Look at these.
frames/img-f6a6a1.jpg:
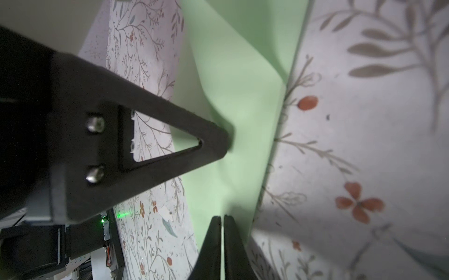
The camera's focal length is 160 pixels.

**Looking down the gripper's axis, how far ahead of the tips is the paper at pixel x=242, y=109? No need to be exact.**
Approx. 2 centimetres.

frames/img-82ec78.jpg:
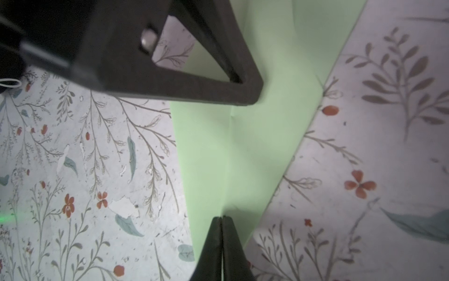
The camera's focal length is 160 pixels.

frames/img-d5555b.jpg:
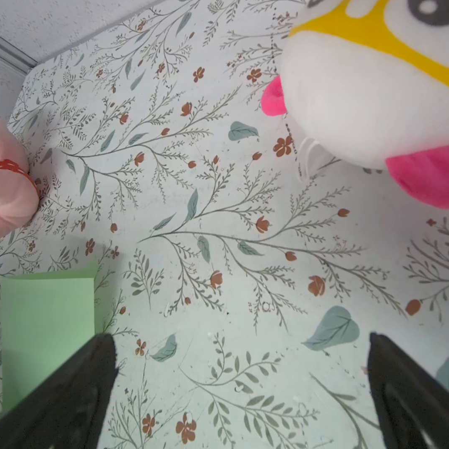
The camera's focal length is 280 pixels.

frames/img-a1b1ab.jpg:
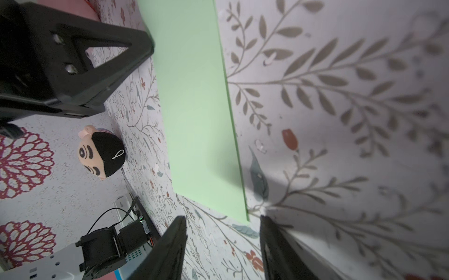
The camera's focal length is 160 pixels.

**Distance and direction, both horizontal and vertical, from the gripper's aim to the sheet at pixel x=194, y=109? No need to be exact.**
Jog 2 centimetres left and 5 centimetres up.

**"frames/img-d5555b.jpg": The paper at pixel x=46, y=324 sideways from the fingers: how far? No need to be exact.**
17 centimetres left, approximately.

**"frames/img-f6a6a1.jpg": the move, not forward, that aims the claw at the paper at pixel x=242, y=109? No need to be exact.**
Move the gripper 1 centimetre right and 6 centimetres up.

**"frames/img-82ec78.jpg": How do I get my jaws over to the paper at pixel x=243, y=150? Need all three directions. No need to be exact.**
1 centimetre right, 3 centimetres up and 2 centimetres forward to get there.

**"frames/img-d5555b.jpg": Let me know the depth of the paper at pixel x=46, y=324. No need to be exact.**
Roughly 25 centimetres from the viewpoint.

